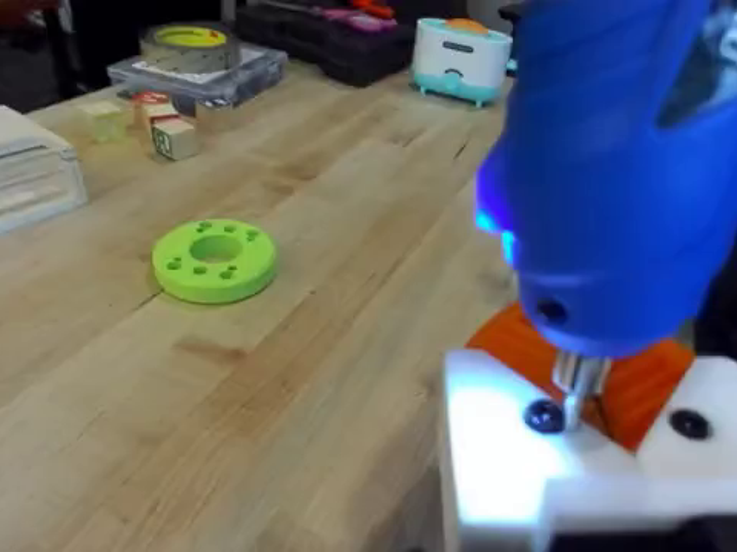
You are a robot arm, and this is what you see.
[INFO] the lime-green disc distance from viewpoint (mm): 438
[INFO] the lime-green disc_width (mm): 86
